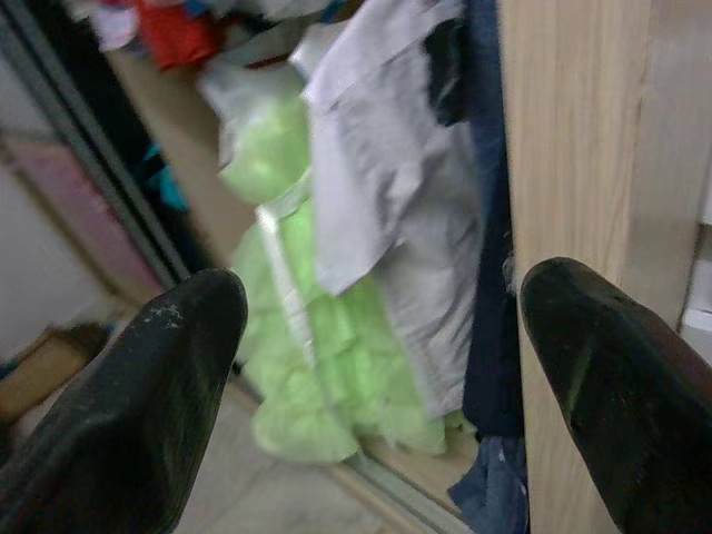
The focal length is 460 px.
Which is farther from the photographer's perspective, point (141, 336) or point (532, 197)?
point (532, 197)

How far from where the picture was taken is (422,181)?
1.255ft

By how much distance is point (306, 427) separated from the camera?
0.70 m

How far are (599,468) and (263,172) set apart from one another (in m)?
0.55

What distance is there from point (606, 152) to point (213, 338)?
16.0 cm

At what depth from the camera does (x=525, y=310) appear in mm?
101

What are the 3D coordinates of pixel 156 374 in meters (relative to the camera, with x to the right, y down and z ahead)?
(-0.027, 0.015, 0.061)

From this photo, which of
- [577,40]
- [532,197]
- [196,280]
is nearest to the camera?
[196,280]

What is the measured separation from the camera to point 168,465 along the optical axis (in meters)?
0.06

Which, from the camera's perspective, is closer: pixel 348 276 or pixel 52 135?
pixel 348 276

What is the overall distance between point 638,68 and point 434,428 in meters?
0.54

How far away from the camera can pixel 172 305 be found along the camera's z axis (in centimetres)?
7.4

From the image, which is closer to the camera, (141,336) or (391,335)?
(141,336)

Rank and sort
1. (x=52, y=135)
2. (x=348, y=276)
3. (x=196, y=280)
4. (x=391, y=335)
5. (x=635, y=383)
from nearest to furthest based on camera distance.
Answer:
(x=635, y=383) → (x=196, y=280) → (x=348, y=276) → (x=391, y=335) → (x=52, y=135)

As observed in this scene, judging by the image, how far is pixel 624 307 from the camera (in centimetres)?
7.2

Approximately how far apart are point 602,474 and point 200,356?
0.226 feet

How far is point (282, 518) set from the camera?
88.0 centimetres

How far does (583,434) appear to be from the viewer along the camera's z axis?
0.08 metres

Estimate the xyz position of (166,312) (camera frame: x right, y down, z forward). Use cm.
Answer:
(-3.1, 0.7, 7.2)

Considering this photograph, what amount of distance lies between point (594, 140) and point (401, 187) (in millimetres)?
221

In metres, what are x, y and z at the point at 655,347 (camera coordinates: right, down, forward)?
(0.042, 0.011, 0.064)

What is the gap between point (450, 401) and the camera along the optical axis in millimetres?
547
